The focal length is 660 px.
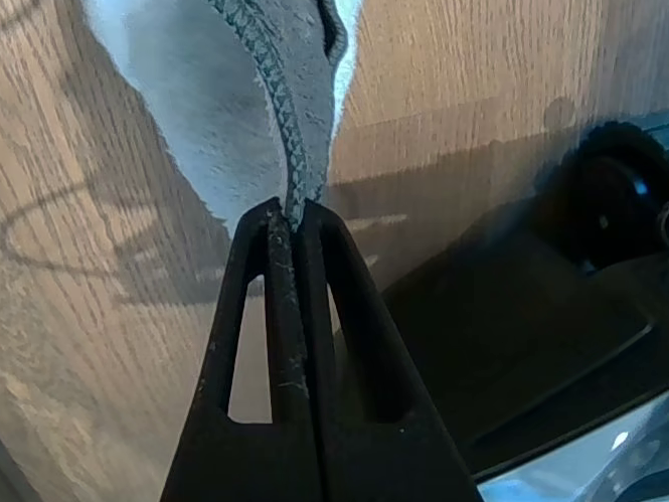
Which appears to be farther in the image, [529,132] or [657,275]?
[529,132]

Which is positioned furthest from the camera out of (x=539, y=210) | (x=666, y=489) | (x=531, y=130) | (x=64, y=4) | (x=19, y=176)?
(x=539, y=210)

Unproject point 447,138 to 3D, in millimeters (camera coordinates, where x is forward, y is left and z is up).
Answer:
(523, -83, 86)

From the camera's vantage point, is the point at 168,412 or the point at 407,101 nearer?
the point at 407,101

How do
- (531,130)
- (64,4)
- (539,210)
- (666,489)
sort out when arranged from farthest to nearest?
(539,210) → (531,130) → (666,489) → (64,4)

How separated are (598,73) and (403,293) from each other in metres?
0.229

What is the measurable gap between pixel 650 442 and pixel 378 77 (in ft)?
0.916

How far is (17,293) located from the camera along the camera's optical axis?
19.58 inches

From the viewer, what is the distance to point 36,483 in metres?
0.650

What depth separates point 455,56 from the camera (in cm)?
48.1

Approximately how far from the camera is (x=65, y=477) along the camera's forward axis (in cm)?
65.4

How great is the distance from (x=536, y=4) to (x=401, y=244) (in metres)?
0.210

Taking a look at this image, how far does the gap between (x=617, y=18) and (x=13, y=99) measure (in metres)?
0.421

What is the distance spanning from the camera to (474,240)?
60.1 cm

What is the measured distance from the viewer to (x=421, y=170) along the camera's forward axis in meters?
0.536

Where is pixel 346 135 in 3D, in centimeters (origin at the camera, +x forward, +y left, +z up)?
(49.6, -0.7, 8.5)

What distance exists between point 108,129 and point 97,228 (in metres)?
0.086

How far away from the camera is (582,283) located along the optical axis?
41.3 cm

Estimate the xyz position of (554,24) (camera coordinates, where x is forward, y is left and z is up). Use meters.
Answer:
(0.488, -0.151, 0.158)

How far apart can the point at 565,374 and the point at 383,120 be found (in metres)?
0.220

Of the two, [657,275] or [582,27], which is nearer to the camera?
[657,275]

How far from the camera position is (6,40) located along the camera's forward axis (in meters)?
0.381

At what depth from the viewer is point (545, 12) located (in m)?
0.479
